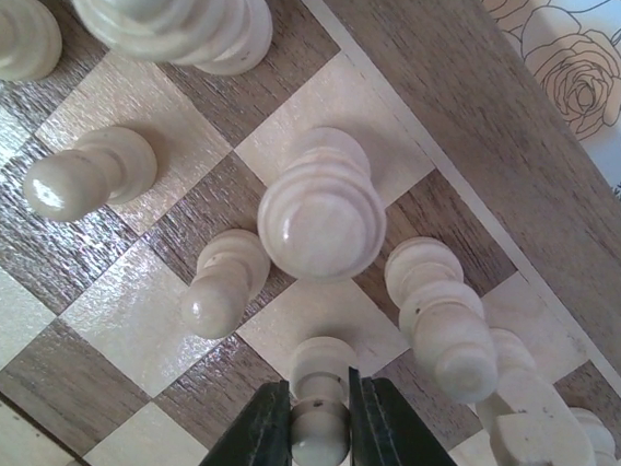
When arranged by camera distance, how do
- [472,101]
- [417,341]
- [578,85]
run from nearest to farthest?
1. [417,341]
2. [472,101]
3. [578,85]

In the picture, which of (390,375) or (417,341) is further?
(390,375)

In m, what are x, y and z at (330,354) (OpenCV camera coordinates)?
(0.004, 0.027, 0.103)

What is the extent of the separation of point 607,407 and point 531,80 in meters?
0.08

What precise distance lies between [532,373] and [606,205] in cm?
4.0

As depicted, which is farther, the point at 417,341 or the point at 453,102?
the point at 453,102

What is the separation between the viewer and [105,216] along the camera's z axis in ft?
0.34

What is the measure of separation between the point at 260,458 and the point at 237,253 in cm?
4.3

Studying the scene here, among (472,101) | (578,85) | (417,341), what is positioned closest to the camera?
(417,341)

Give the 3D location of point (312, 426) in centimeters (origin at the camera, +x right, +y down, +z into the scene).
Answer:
(0.0, 3.4, 8.3)

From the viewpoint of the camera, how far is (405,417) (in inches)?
2.86

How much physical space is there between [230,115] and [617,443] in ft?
0.41

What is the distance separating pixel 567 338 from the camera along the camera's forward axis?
4.28 inches

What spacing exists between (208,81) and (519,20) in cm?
7.5

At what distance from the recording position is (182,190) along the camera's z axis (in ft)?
0.34

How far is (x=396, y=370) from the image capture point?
113 mm

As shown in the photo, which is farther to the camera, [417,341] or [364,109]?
[364,109]

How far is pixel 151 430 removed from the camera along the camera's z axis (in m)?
0.12

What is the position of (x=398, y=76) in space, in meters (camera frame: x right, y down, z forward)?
(0.018, -0.031, 0.093)

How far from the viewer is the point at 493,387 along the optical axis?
0.07m

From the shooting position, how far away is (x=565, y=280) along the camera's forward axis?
104 millimetres

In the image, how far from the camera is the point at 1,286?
4.36 inches

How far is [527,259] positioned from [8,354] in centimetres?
12.6
